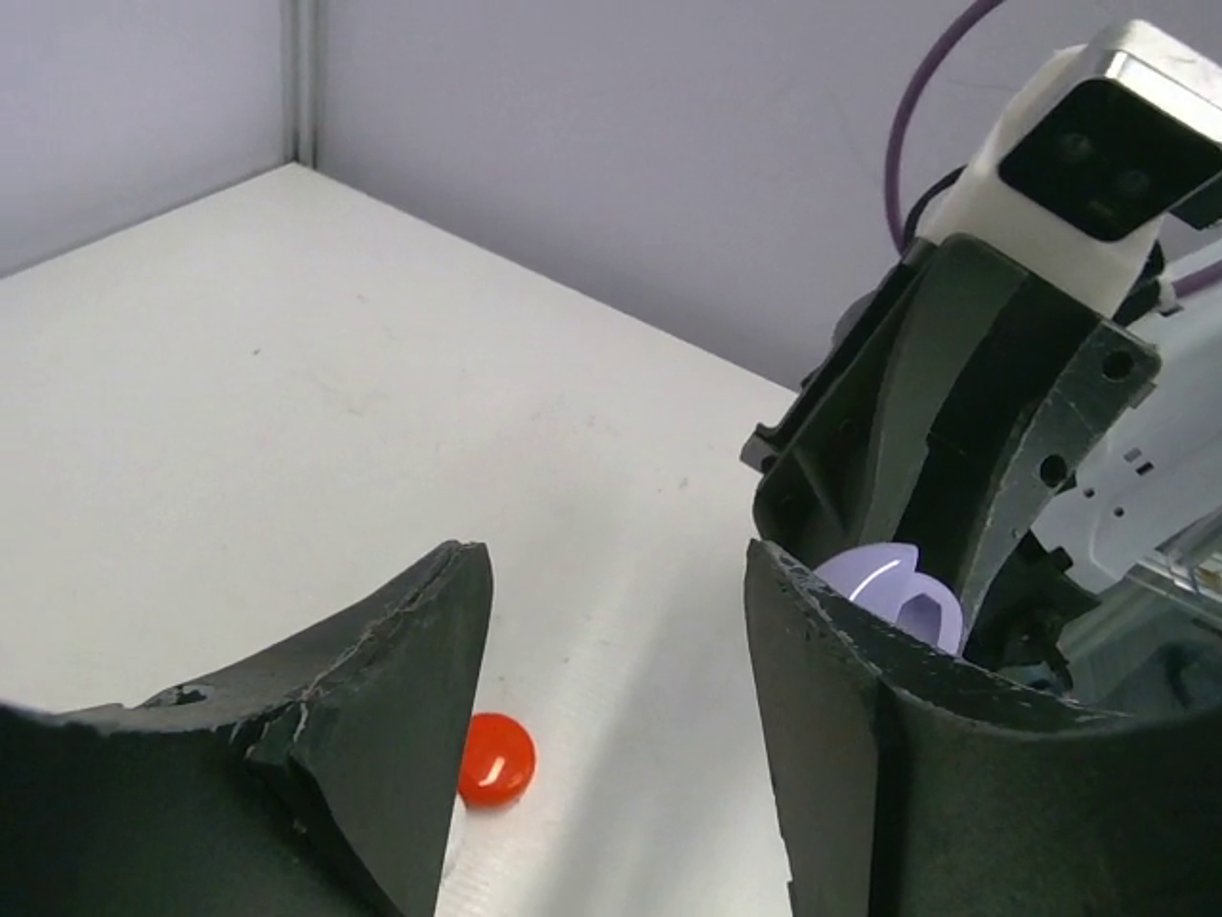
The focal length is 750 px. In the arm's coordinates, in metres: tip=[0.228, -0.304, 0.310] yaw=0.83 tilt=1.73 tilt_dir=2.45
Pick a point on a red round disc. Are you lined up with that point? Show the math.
Red round disc: pixel (493, 759)
Going straight down, the gripper lands: below the image
Error right in the image ≈ 0.005 m
Error up in the image ≈ 0.093 m
Image right, in the arm's axes = (cos(yaw), sin(yaw)) = (cos(0.83), sin(0.83)) = (0.675, 0.738)
Image up, in the arm's axes = (-sin(yaw), cos(yaw)) = (-0.738, 0.675)
Move = error right · image right + error up · image up = 0.005 · (0.675, 0.738) + 0.093 · (-0.738, 0.675) = (-0.065, 0.066) m
Goal = tip + move = (0.228, -0.304) + (-0.065, 0.066) = (0.163, -0.238) m
Distance to move = √((-0.065)² + 0.066²) = 0.093 m
Lined up (within 0.02 m)? 0.093 ≥ 0.02, so no
